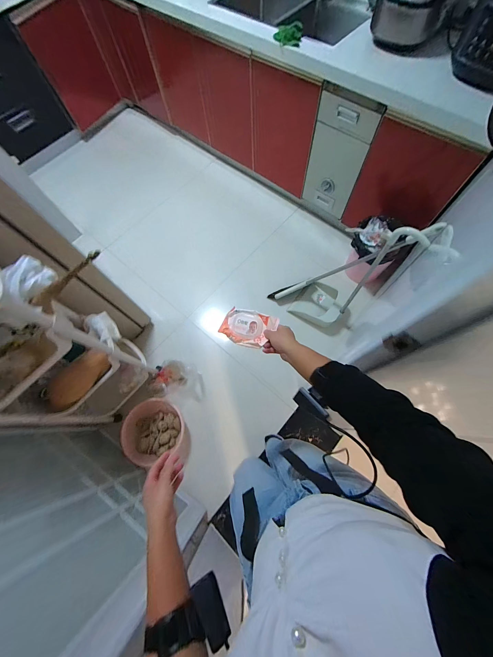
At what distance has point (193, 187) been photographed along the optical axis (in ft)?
6.30

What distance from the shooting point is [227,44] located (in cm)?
115.3

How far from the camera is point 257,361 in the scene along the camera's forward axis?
1.28 metres

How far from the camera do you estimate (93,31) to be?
155.8 cm

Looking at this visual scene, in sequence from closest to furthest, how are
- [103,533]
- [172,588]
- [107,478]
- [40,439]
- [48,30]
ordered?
[172,588], [103,533], [40,439], [107,478], [48,30]

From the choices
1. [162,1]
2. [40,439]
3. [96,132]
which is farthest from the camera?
[96,132]

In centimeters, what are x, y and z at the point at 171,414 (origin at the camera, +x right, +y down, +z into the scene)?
(-37.8, 43.5, 126.7)

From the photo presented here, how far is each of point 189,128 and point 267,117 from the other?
0.85 m

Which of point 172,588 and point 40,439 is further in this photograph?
point 40,439

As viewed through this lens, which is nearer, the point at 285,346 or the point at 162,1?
the point at 285,346

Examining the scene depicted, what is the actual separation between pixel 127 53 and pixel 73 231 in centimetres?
124.3

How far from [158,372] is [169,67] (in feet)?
6.10

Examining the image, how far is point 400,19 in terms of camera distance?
0.86m

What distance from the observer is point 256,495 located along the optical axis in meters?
0.57

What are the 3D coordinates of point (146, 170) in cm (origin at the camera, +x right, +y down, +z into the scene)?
(-78.5, -123.4, 196.8)

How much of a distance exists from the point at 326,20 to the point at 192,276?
1.35 meters

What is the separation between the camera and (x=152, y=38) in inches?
55.60

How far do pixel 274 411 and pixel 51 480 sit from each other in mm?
889

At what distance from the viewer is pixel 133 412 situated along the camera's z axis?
47.27 inches

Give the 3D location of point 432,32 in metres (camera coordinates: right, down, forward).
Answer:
(0.621, -0.989, 0.840)

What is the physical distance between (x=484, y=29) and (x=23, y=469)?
1.89 m

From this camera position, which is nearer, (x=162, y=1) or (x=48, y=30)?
(x=162, y=1)

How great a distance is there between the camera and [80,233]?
1652 millimetres
